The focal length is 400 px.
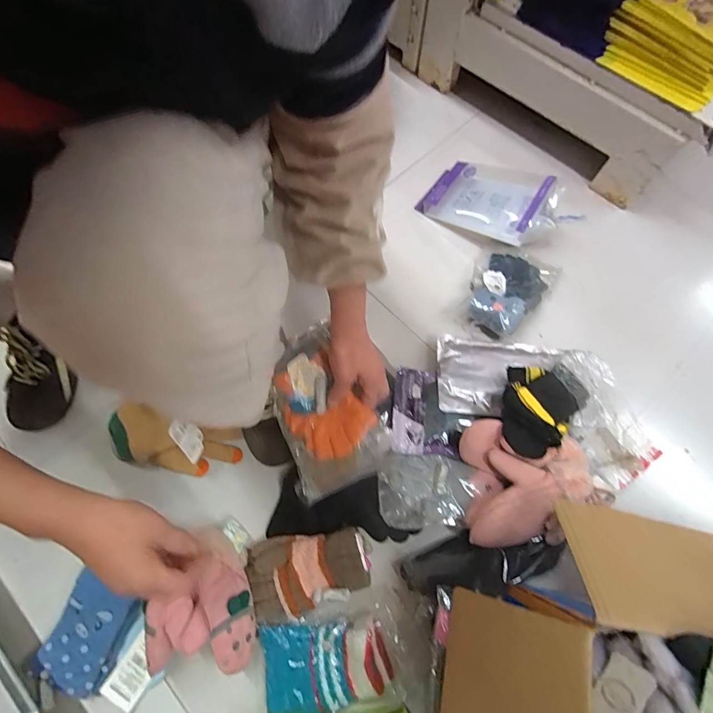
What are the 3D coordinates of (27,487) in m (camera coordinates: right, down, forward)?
(-0.252, 0.100, 0.303)

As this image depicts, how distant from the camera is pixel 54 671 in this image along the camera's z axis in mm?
491

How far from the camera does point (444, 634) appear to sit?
1.430 ft

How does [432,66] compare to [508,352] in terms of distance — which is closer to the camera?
[508,352]

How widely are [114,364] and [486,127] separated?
892mm

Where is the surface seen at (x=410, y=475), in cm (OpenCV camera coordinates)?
(7.5, 16.7, 55.7)

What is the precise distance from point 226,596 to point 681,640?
0.469 m

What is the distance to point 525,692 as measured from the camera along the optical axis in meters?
0.362

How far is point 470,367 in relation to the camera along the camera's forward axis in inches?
24.63

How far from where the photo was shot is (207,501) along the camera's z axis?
590mm

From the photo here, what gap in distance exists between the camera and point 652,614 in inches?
14.00

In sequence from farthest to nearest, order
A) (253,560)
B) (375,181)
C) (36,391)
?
(36,391)
(253,560)
(375,181)

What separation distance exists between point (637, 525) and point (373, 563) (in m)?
0.327

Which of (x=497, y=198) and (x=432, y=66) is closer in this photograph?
(x=497, y=198)

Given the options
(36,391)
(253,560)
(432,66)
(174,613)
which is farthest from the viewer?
(432,66)

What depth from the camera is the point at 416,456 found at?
57.3 cm

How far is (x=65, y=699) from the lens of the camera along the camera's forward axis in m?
0.503

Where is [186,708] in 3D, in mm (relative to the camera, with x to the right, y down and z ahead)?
(-219, 455, 503)

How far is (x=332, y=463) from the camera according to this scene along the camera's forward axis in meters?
0.500

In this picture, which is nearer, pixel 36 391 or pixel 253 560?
pixel 253 560

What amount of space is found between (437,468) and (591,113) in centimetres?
65.1

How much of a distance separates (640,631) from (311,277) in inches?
17.65

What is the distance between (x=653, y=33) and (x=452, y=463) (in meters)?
0.717
